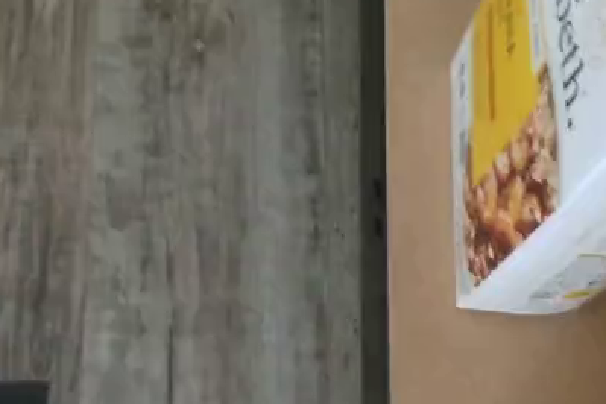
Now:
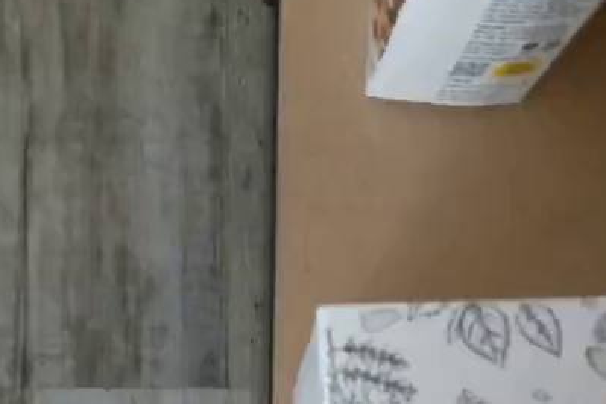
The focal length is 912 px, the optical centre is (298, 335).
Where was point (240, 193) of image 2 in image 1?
[340, 372]
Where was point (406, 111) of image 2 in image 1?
[487, 318]
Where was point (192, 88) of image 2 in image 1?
[300, 289]
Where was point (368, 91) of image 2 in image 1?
[459, 304]
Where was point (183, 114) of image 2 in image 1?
[293, 309]
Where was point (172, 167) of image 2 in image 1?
[286, 352]
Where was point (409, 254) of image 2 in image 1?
out of view
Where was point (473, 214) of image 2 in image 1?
[543, 398]
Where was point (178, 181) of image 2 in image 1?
[291, 363]
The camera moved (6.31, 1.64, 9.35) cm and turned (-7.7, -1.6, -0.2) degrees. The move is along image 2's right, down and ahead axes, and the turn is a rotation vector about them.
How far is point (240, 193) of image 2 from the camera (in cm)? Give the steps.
Match in image 1: (340, 372)
Lens distortion: small
Corrected for the turn = (340, 372) rotated by (7.7, 1.6, 0.2) degrees = (366, 249)
Shift in x = 366 - 240 = 126 px
Pixels from centre = 366 - 298 = 68 px
Depth = (focal length * move right - pixels from centre * move ahead) / shift = (912 * 6.31 - 68 * 9.35) / 126 = (5754.72 - 635.8) / 126 = 5118.92 / 126 = 40.6 cm
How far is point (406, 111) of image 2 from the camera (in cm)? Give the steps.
Match in image 1: (487, 318)
Lens distortion: small
Corrected for the turn = (487, 318) rotated by (7.7, 1.6, 0.2) degrees = (516, 195)
Shift in x = 516 - 406 = 110 px
Pixels from centre = 516 - 298 = 218 px
Depth = (focal length * move right - pixels from centre * move ahead) / shift = (912 * 6.31 - 218 * 9.35) / 110 = (5754.72 - 2038.3) / 110 = 3716.42 / 110 = 33.8 cm
